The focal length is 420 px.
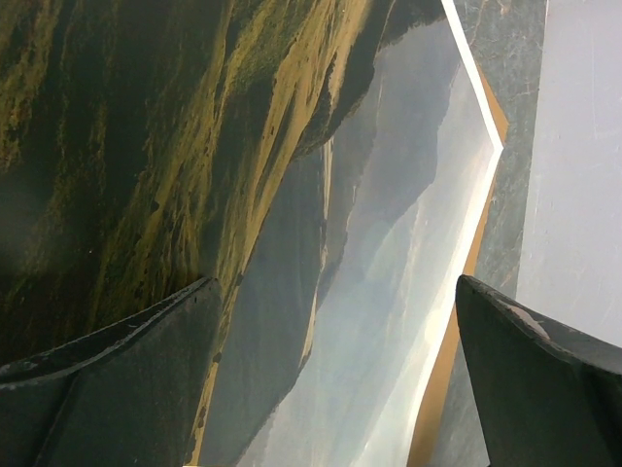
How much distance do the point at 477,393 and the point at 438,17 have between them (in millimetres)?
212

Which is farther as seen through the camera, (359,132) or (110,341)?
(359,132)

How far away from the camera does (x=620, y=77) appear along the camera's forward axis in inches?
17.35

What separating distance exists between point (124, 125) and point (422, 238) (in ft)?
0.641

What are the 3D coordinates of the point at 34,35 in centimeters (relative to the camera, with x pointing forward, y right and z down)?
(10.0, -6.3, -4.5)

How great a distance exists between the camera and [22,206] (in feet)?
0.340

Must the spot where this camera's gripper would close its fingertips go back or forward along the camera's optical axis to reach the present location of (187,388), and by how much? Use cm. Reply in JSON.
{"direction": "back", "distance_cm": 2.9}

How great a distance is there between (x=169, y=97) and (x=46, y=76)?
0.104 ft

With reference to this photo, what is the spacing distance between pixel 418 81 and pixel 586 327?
428mm

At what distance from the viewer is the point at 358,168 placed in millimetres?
203

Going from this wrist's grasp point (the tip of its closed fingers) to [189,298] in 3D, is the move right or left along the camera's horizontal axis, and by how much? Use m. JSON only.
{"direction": "left", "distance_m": 0.043}

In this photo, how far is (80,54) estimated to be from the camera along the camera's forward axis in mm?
108

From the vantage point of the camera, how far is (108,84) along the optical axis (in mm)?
114

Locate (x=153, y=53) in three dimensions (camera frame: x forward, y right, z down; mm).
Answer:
(121, -44, -50)

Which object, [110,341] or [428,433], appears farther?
[428,433]

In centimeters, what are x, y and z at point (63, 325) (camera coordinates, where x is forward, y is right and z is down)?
(11.4, -6.5, 2.4)

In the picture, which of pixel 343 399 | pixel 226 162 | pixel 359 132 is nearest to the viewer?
pixel 226 162

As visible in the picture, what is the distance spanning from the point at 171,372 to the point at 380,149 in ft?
0.493

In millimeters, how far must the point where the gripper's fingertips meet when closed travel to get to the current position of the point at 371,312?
91

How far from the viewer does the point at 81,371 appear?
0.075 meters

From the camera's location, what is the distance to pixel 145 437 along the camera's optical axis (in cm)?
9.5

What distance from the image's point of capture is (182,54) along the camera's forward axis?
0.419ft

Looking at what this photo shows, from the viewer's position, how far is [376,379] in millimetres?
249

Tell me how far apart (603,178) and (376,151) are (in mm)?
396

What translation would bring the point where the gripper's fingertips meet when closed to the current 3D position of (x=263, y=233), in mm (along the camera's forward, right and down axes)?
(15, -26, -19)

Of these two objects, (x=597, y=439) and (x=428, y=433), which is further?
(x=428, y=433)

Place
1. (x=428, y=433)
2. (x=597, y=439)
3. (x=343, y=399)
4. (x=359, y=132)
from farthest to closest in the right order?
(x=428, y=433) > (x=343, y=399) > (x=359, y=132) > (x=597, y=439)
